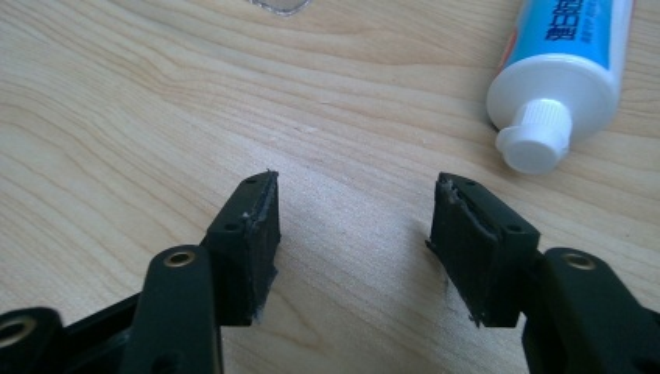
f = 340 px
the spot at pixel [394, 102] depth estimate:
14.0 cm
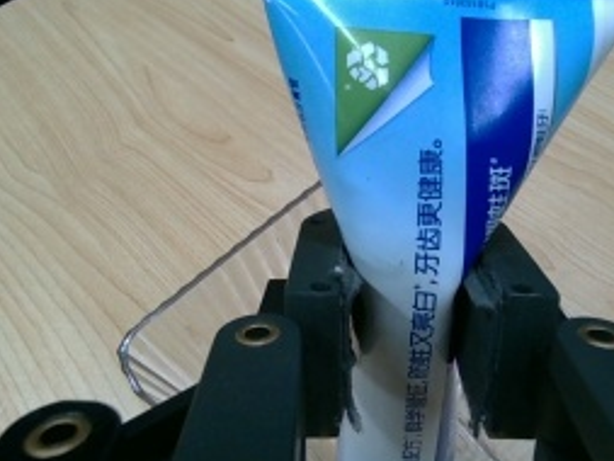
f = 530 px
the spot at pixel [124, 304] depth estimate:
27.0 cm
